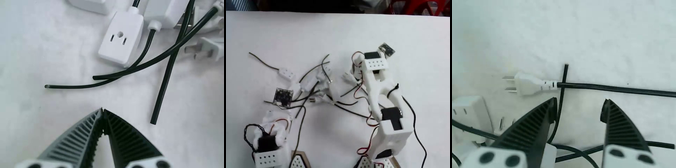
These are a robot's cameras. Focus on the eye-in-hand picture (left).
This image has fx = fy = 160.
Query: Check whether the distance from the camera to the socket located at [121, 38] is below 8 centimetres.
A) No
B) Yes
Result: A
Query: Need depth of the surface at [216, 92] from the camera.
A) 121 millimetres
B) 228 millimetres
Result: A
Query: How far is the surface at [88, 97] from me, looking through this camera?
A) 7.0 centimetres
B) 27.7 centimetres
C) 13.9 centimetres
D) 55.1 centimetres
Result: C
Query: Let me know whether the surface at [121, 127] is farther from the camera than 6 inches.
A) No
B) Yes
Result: A
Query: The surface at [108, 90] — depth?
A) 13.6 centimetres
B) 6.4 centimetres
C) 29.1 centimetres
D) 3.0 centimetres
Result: A
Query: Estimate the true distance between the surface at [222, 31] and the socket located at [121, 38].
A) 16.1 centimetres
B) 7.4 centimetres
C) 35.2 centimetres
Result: B
